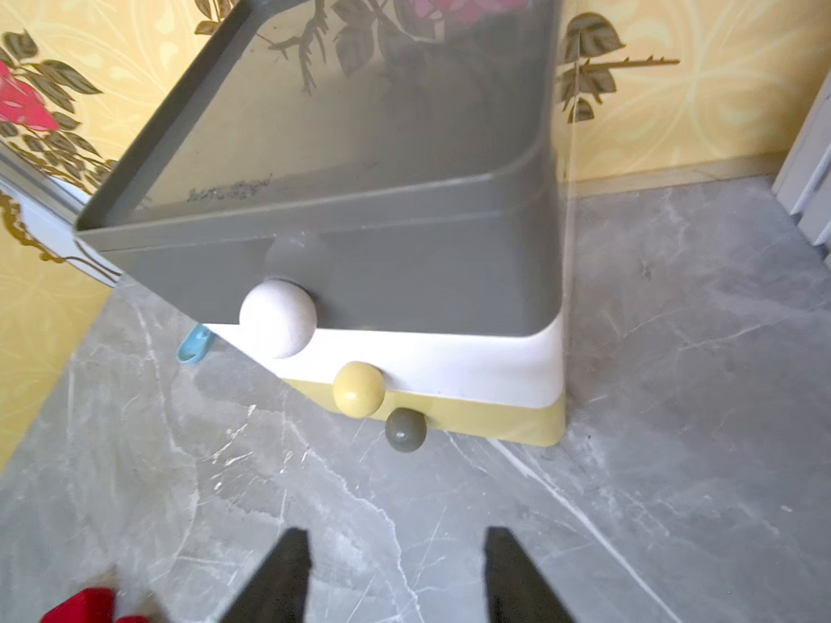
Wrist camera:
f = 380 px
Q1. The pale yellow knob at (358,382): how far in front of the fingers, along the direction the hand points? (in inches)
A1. 4.1 in

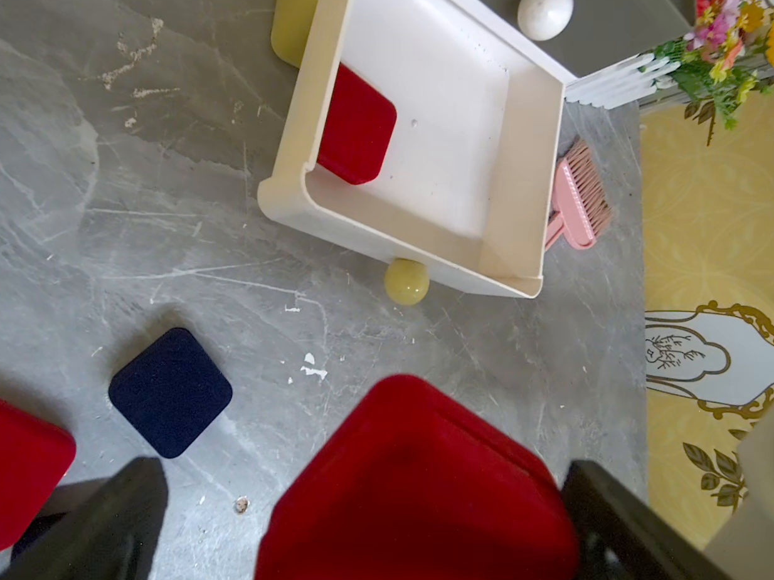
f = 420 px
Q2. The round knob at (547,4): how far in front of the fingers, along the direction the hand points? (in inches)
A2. 7.7 in

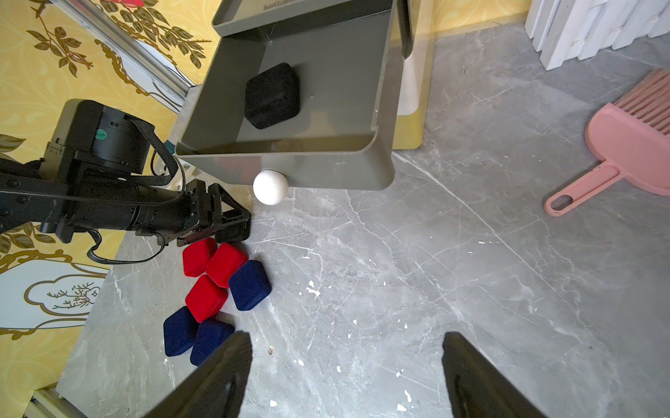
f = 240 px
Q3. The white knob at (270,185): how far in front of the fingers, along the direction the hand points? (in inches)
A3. 4.7 in

